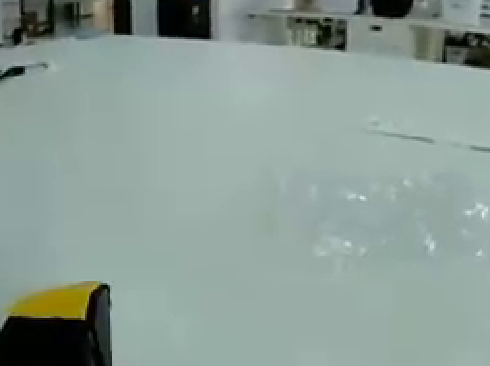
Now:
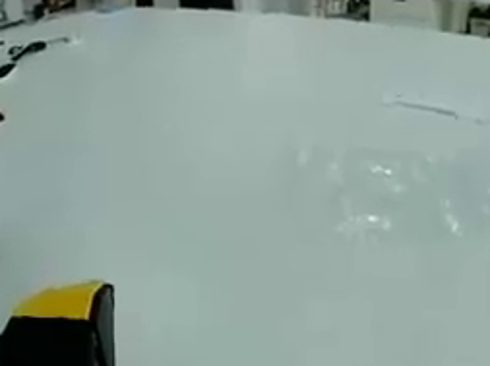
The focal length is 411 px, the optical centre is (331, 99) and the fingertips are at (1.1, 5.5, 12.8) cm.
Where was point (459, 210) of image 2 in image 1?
[437, 232]
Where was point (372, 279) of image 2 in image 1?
[351, 301]
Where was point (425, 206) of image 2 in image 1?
[402, 229]
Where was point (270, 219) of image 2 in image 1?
[249, 243]
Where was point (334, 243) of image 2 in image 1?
[314, 265]
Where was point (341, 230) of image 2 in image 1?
[320, 253]
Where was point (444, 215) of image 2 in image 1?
[421, 238]
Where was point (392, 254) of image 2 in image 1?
[372, 275]
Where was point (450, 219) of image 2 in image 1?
[427, 242]
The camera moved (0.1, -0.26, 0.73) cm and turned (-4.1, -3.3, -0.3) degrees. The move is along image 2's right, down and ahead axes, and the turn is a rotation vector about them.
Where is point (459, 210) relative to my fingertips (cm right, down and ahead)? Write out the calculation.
In image 1: (437, 232)
Lens distortion: too large to triangulate
Depth by eye ≈ 35.6 cm
Right of the camera ≈ 11.8 cm
Down from the camera ≈ 10.2 cm
From the fingertips = (right, down, depth) - fingertips = (11.8, 10.2, 35.6) - (1.1, 5.5, 12.8) = (10.7, 4.7, 22.8) cm
Between the fingers? no
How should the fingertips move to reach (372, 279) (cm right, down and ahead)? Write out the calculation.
In image 1: (351, 301)
Lens distortion: too large to triangulate
Depth by eye ≈ 27.4 cm
Right of the camera ≈ 3.0 cm
Down from the camera ≈ 13.0 cm
From the fingertips = (right, down, depth) - fingertips = (3.0, 13.0, 27.4) - (1.1, 5.5, 12.8) = (1.9, 7.5, 14.6) cm
Between the fingers? no
